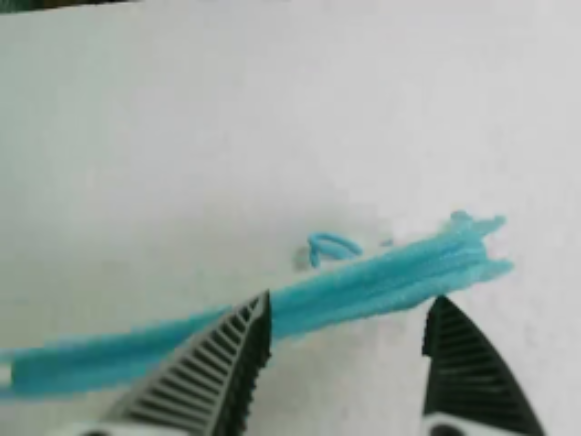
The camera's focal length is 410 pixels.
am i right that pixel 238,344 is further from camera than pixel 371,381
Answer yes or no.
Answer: no
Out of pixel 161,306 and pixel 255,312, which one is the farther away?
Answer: Pixel 161,306 is farther.
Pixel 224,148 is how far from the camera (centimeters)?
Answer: 32.6 cm, roughly.
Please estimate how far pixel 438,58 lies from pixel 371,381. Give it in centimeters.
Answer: Close to 27.2 cm.
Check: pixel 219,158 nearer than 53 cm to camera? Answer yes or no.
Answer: yes
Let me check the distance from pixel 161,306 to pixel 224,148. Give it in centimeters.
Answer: Around 12.9 cm, point to point.
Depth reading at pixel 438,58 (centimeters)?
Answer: Depth: 35.8 cm.
